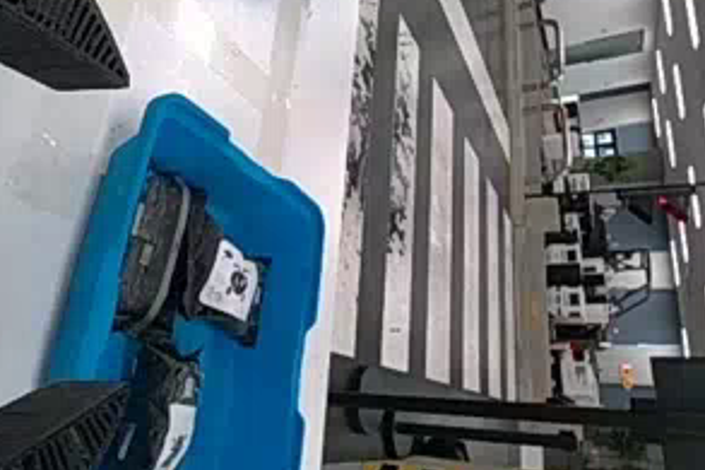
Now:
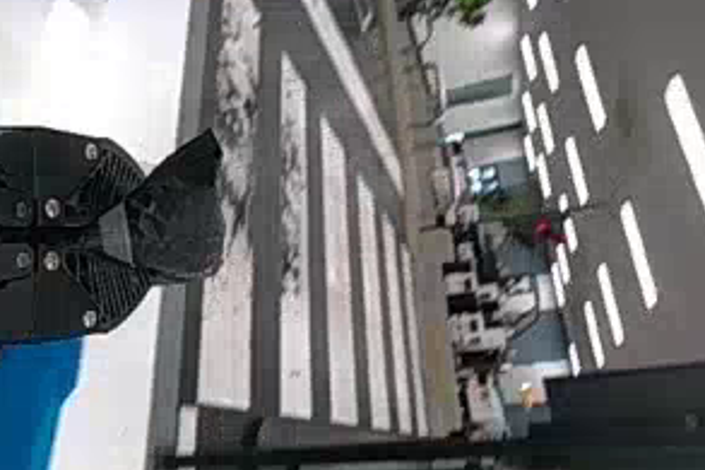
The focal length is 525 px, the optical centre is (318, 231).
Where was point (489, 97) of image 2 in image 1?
[615, 55]
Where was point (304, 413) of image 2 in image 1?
[401, 367]
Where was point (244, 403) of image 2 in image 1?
[350, 351]
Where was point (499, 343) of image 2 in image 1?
[601, 319]
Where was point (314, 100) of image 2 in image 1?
[427, 61]
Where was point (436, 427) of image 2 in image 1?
[525, 396]
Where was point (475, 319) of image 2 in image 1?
[576, 292]
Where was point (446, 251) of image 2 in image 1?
[551, 220]
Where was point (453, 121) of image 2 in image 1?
[570, 82]
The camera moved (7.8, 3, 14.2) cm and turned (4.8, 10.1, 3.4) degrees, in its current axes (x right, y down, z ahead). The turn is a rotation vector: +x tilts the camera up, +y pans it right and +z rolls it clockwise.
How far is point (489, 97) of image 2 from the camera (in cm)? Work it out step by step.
Match in image 1: (615, 55)
Lens distortion: small
Corrected for the turn = (615, 55) rotated by (-4.8, -10.1, -3.4) degrees = (489, 101)
Disparity in y = 101 − 97 = 4 px, too small to triangulate
Depth ≈ 968.3 cm
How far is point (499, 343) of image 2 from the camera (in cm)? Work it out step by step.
Match in image 1: (601, 319)
Lens distortion: small
Corrected for the turn = (601, 319) rotated by (-4.8, -10.1, -3.4) degrees = (500, 343)
Disparity in x = 500 − 499 = 1 px, too small to triangulate
Depth ≈ 966.7 cm
